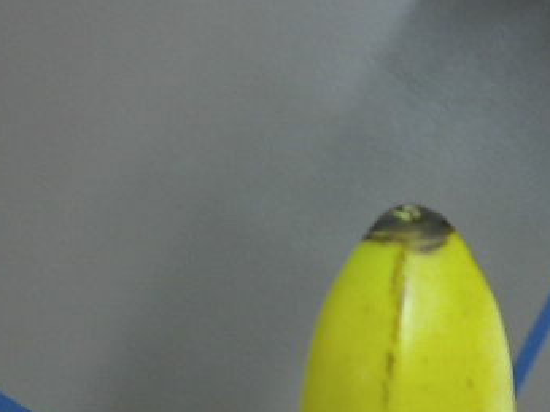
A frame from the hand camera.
distance from camera to point (409, 72)?
17.7 inches
What distance separates point (452, 201) from the camera?
17.1 inches
Need depth of point (468, 183) from the camera.
17.2 inches
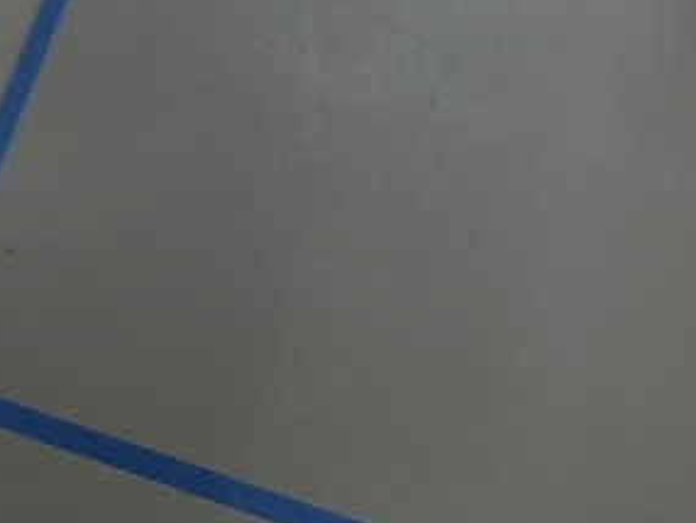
distance from camera to point (555, 409)?
17.2 inches
What distance separates point (677, 189) from the camera?
17.9 inches
Need depth of point (167, 414) from the camera.
16.5 inches
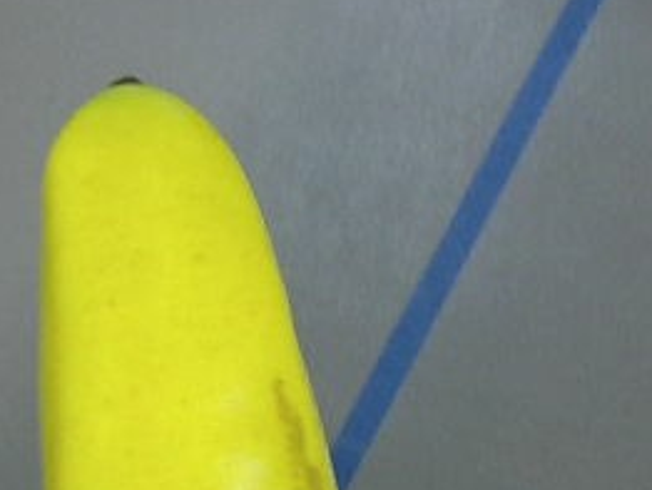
distance from camera to point (339, 476)?
14.5 inches
What distance separates point (242, 431) from the camera?
5.6 inches
Need depth of point (600, 53) from the camera.
16.9 inches
